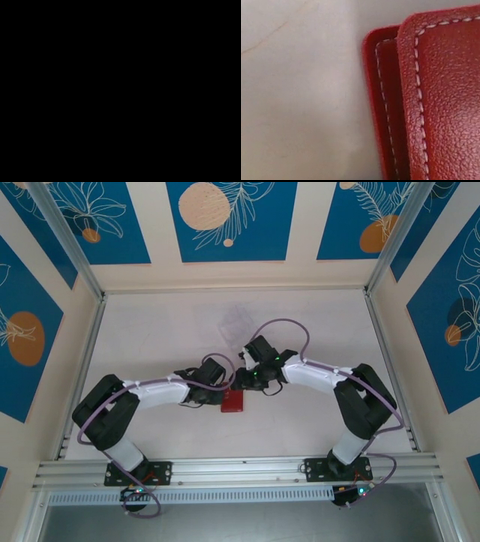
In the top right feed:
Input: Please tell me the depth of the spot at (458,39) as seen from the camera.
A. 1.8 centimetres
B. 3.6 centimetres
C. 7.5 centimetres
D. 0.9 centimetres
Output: C. 7.5 centimetres
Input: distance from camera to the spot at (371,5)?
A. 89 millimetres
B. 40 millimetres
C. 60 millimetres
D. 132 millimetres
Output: A. 89 millimetres
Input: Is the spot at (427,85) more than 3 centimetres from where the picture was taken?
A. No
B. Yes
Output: B. Yes
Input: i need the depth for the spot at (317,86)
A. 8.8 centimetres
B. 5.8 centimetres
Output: A. 8.8 centimetres
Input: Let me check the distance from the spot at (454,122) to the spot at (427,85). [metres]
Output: 0.010 metres.
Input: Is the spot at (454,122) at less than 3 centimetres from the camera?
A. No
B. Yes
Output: A. No
